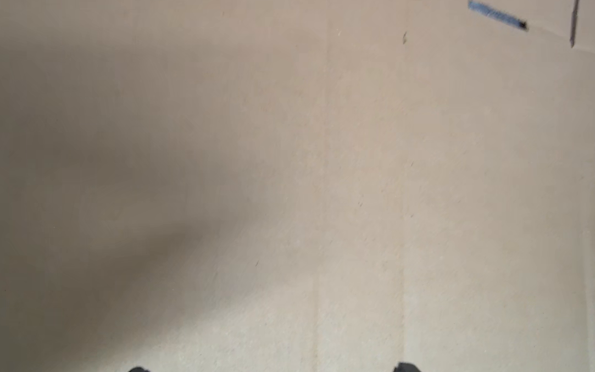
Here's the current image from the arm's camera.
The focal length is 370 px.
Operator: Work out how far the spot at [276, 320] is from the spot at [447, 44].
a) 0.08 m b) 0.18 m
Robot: b)
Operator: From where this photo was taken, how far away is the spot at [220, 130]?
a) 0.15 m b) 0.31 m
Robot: a)
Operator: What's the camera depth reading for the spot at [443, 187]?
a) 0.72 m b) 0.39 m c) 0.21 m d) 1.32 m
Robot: c)
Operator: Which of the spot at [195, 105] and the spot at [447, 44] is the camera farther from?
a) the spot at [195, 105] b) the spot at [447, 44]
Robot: b)
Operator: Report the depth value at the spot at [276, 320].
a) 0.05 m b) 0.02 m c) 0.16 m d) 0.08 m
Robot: c)
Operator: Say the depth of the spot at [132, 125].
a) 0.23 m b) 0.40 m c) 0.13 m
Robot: c)
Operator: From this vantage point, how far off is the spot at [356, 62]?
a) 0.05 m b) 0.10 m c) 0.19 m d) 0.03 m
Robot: c)
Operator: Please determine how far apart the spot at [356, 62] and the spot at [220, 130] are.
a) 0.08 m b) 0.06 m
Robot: a)
